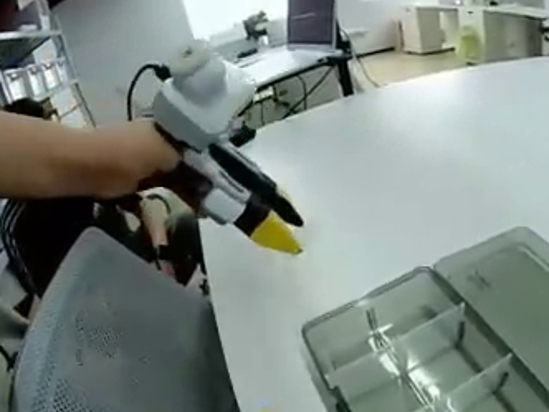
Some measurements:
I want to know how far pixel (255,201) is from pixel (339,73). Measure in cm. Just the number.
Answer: 84.7
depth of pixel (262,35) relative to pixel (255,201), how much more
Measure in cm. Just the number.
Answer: 241.7
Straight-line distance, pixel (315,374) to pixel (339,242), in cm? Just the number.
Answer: 16.8
